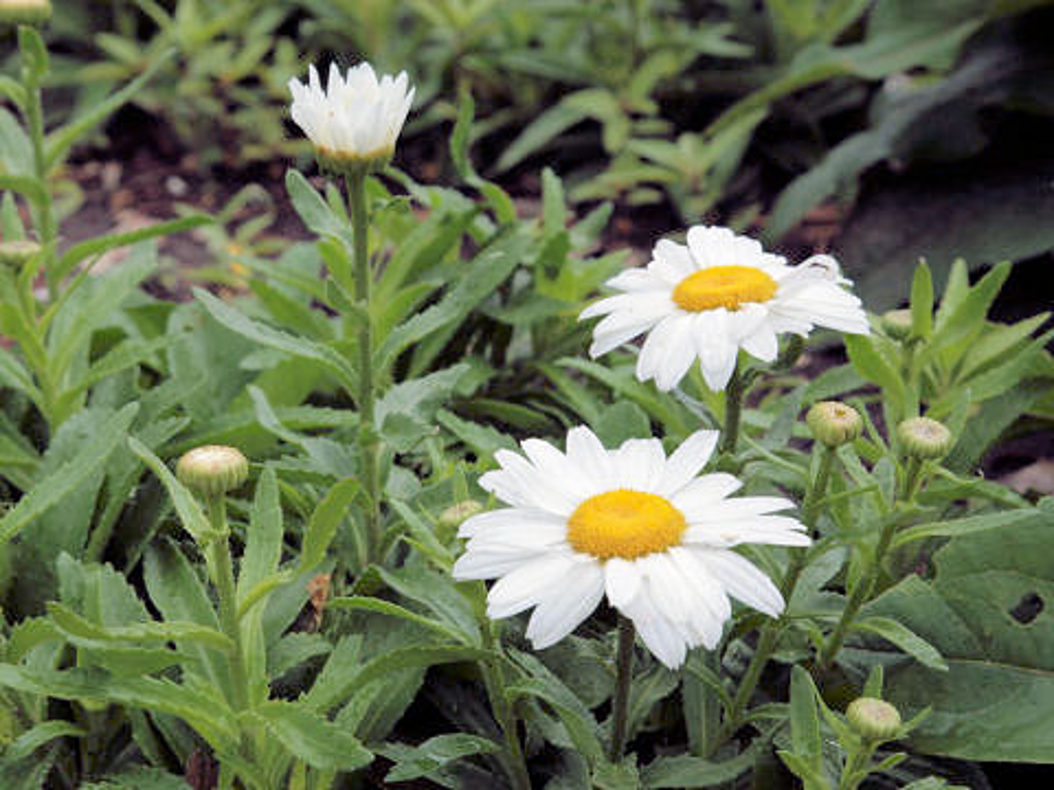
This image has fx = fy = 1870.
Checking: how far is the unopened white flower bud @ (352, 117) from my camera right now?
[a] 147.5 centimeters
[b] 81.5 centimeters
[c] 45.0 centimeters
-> [c] 45.0 centimeters
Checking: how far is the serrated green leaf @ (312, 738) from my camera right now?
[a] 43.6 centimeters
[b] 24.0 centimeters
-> [a] 43.6 centimeters
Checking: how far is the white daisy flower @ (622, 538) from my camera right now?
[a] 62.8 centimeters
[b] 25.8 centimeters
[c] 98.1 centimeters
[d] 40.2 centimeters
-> [d] 40.2 centimeters
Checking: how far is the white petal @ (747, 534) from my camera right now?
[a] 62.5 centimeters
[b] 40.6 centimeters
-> [b] 40.6 centimeters
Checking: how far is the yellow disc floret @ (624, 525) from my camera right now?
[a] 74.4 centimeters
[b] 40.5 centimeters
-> [b] 40.5 centimeters
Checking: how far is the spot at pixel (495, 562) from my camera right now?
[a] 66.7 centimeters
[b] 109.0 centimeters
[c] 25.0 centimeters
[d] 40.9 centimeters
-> [d] 40.9 centimeters
